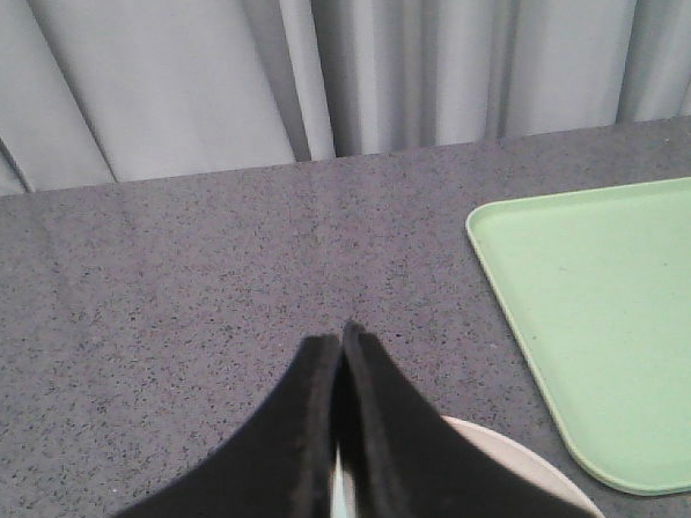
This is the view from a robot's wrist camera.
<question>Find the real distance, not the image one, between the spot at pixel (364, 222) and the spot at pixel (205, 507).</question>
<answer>~17.9 inches</answer>
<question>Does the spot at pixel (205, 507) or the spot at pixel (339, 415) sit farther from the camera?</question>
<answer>the spot at pixel (339, 415)</answer>
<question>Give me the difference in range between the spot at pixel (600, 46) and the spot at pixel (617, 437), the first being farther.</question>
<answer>~9.7 inches</answer>
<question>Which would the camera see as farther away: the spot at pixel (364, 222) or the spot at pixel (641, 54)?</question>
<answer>the spot at pixel (641, 54)</answer>
